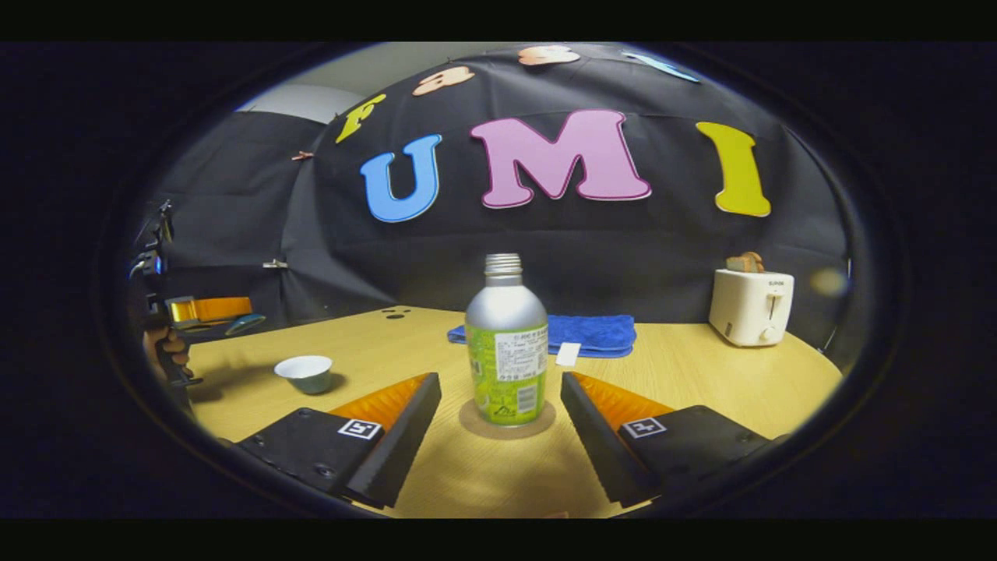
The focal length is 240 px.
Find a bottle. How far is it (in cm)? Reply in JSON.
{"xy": [507, 314], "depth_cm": 16.1}
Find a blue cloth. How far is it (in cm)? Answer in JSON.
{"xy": [604, 333], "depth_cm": 39.0}
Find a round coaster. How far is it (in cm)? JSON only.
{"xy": [500, 433], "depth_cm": 18.5}
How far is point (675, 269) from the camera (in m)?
0.43
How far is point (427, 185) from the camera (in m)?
0.53
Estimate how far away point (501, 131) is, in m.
0.41
